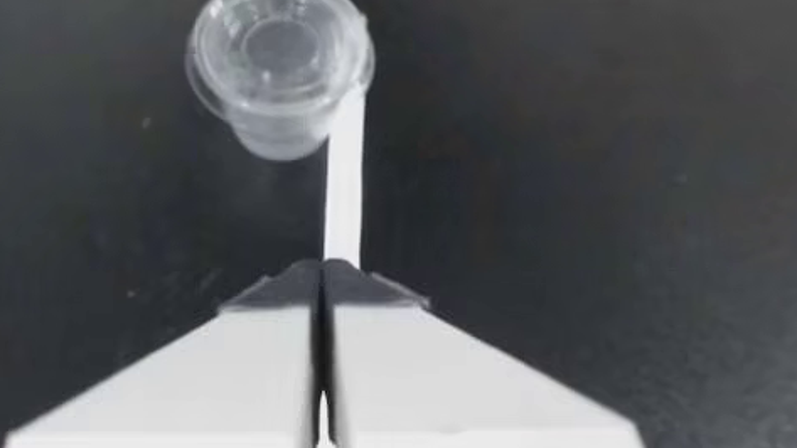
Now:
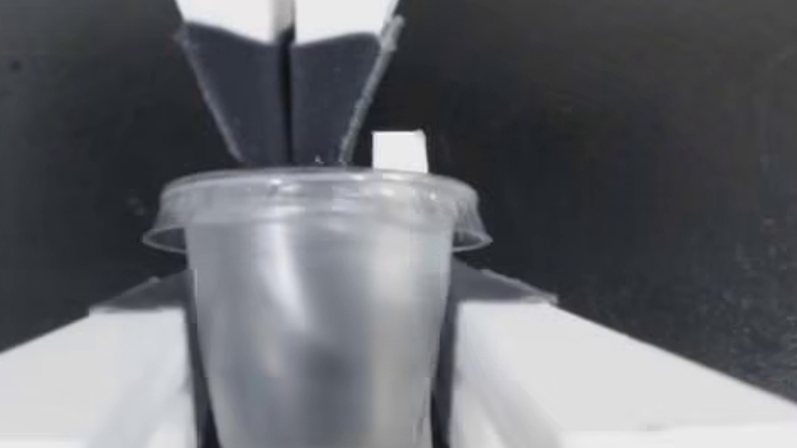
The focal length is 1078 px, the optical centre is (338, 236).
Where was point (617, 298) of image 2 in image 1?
[460, 106]
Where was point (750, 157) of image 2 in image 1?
[537, 42]
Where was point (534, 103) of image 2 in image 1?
[424, 10]
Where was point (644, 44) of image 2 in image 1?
out of view
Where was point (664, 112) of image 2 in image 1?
[493, 17]
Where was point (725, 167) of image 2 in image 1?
[523, 46]
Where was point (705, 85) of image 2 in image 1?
[516, 5]
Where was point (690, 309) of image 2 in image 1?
[497, 112]
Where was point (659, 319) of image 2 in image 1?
[481, 116]
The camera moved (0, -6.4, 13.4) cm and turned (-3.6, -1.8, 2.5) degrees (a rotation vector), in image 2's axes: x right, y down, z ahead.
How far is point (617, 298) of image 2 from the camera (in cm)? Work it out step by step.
Same point in image 1: (460, 106)
Lens distortion: small
Corrected for the turn = (460, 106) rotated by (3.6, 1.8, -2.5) degrees = (488, 30)
Parallax in y = 30 - 298 = -268 px
Pixels from centre = 30 - 236 = -206 px
Depth = (focal length × move down - pixels from centre × move ahead) / parallax = (1078 × (-6.4) - (-206) × 13.4) / (-268) = (-6899.2 - (-2760.4)) / (-268) = -4138.8 / (-268) = 15.4 cm
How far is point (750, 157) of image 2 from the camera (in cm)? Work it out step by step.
Same point in image 1: (537, 42)
Lens distortion: small
Corrected for the turn = (537, 42) rotated by (3.6, 1.8, -2.5) degrees = (565, -40)
Parallax in y = -40 - 157 = -197 px
Pixels from centre = -40 - 236 = -276 px
Depth = (focal length × move down - pixels from centre × move ahead) / parallax = (1078 × (-6.4) - (-276) × 13.4) / (-197) = (-6899.2 - (-3698.4)) / (-197) = -3200.8 / (-197) = 16.2 cm
